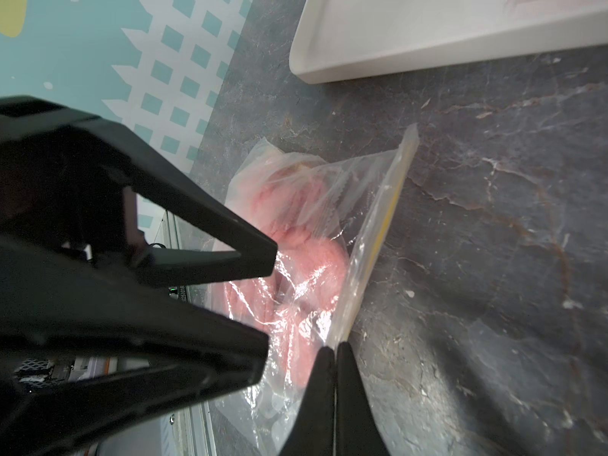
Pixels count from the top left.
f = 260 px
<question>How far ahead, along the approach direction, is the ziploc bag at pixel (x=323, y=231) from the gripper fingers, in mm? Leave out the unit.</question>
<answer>84</answer>
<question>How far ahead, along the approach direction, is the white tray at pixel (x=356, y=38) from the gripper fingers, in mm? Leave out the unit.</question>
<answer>172</answer>
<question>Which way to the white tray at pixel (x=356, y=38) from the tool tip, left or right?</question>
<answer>right</answer>
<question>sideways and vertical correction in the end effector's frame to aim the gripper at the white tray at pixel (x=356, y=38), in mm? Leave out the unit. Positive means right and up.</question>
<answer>17, 117</answer>
